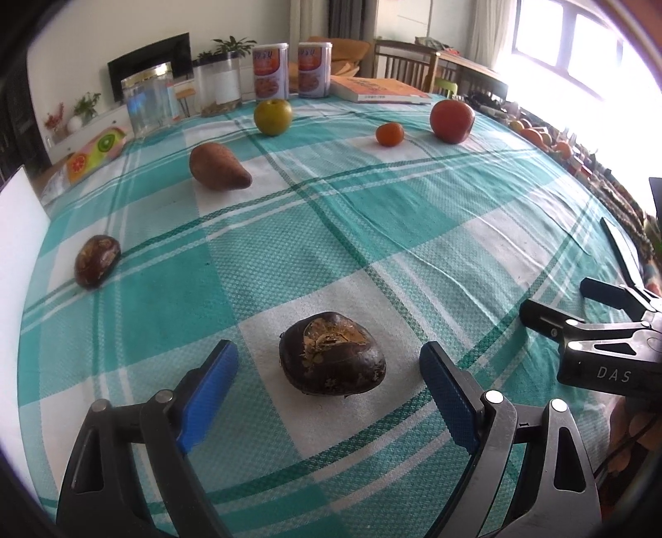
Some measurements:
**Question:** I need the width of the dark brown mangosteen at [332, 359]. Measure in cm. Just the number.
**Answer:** 3.7

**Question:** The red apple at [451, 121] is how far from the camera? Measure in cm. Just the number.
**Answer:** 26.6

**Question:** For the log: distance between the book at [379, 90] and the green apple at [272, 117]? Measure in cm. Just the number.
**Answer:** 28.7

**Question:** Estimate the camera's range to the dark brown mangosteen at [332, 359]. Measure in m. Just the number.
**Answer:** 0.087

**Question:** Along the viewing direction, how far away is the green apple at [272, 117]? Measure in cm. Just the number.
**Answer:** 25.0

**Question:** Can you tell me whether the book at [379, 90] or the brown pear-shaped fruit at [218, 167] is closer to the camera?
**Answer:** brown pear-shaped fruit

